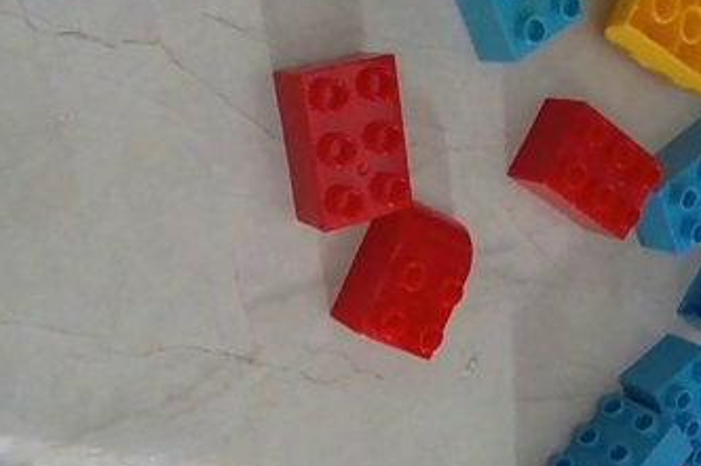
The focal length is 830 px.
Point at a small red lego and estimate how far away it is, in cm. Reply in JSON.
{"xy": [575, 159], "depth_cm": 28.2}
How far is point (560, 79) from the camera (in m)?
0.296
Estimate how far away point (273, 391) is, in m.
0.274
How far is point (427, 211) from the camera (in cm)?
27.6
